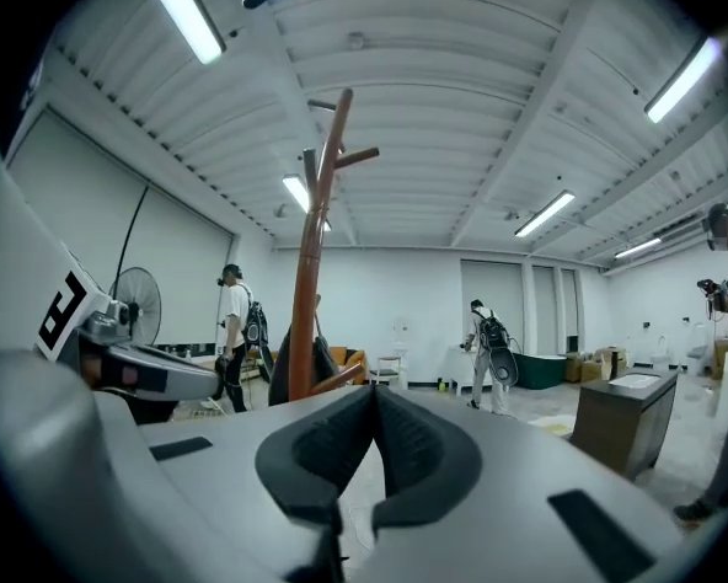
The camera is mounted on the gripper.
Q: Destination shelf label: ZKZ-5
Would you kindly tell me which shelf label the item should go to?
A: The item should go to the shelf labelled ZKZ-5.
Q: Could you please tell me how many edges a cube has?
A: A cube has 12 edges.
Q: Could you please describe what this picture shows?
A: A wide-angle view past a gripper shows a brown wooden coat stand in a bright white room, with two people wearing backpack-like gear, a large fan and various furnishings in the background.
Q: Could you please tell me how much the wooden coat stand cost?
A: Sorry, the photo can't show that.
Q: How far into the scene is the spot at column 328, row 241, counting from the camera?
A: 4.67 m
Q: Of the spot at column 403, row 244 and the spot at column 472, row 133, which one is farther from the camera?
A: the spot at column 403, row 244
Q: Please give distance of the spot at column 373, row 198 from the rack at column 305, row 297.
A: 3.31 m
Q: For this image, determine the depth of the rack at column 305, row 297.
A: 0.28 m
